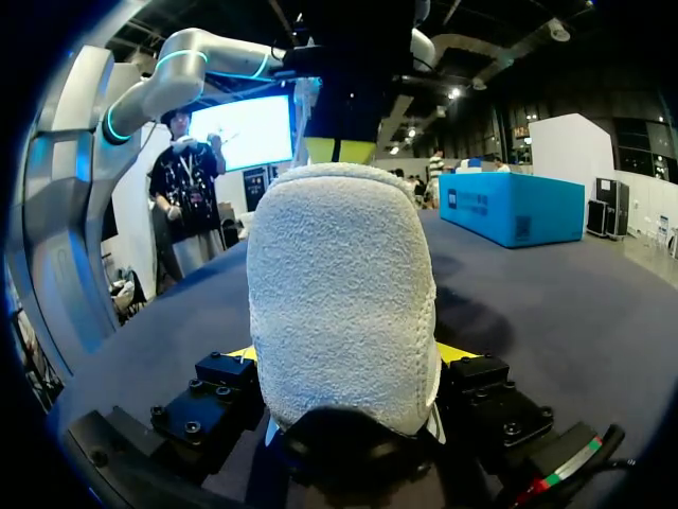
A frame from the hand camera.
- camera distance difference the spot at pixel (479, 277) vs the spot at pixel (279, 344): 20.1 cm
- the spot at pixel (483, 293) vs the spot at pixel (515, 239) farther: The spot at pixel (515, 239)
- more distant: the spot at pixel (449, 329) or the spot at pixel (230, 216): The spot at pixel (230, 216)
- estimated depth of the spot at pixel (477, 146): 524.6 cm
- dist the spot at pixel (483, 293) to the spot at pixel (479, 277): 4.3 cm
